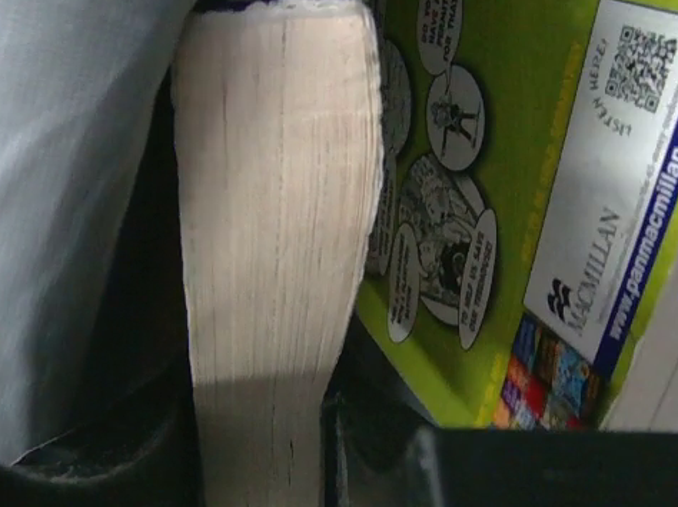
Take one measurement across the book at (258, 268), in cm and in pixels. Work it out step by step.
True size ≈ 2.4 cm
Opposite edges: (184, 271), (364, 266)
Apparent size = √((364 − 184)² + (271 − 266)²) = 180 px
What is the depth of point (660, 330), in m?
0.116
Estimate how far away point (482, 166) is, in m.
0.153
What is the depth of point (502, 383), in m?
0.159
